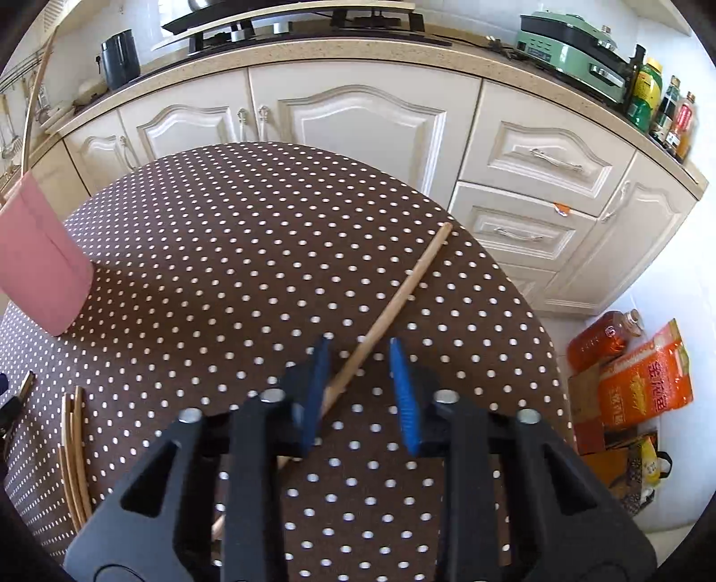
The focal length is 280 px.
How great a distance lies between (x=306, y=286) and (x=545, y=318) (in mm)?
1056

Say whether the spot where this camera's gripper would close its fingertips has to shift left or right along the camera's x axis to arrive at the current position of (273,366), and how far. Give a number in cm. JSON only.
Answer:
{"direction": "left", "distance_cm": 4.3}

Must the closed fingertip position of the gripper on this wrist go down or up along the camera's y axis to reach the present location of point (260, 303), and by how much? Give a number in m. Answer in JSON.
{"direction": "up", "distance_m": 0.021}

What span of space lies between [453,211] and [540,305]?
0.55m

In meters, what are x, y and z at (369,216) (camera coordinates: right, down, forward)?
(0.007, -0.041, 0.186)

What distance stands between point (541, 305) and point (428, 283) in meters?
0.90

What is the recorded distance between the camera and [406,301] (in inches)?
5.78

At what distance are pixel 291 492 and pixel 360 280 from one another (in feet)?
0.38

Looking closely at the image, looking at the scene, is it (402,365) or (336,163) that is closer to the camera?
(402,365)

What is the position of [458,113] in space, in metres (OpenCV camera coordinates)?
(0.170, -0.279, 0.396)

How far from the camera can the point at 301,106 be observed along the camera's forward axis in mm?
424

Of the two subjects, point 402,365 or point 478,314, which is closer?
point 402,365

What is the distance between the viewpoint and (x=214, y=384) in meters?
0.11

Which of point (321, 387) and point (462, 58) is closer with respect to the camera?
point (321, 387)

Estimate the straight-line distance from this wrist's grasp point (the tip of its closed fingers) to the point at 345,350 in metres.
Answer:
0.008

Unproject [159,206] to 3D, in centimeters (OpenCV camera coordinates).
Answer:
(-17.9, -6.2, 19.4)

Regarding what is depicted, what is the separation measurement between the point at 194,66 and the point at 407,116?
41.7cm

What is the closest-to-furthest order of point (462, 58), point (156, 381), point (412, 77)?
point (156, 381), point (462, 58), point (412, 77)

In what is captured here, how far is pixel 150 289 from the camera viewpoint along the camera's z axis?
5.69 inches

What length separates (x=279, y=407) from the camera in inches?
2.76

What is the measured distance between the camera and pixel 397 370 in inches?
4.02

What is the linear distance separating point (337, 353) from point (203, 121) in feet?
1.90

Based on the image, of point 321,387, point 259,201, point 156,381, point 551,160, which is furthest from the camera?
point 551,160

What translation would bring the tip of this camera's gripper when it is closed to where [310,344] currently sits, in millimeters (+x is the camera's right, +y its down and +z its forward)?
(-25, -3, 2)

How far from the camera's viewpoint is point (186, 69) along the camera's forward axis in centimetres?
33.6

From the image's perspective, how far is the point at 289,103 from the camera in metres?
0.42

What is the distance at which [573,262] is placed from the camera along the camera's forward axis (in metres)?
0.63
